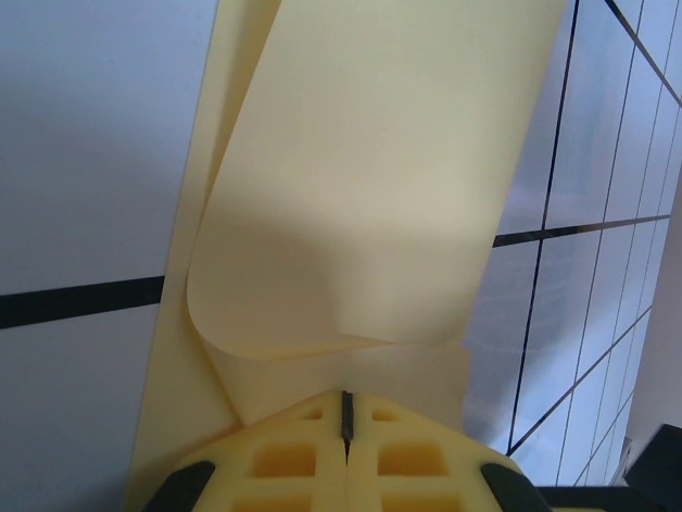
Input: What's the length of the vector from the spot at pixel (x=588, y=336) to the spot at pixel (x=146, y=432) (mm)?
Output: 277 millimetres
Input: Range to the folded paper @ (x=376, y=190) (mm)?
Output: 92 millimetres
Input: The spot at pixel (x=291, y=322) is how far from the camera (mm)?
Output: 81 millimetres
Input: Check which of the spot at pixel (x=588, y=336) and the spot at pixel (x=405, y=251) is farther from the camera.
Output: the spot at pixel (x=588, y=336)
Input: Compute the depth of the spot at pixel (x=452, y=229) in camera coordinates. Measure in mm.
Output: 118 millimetres
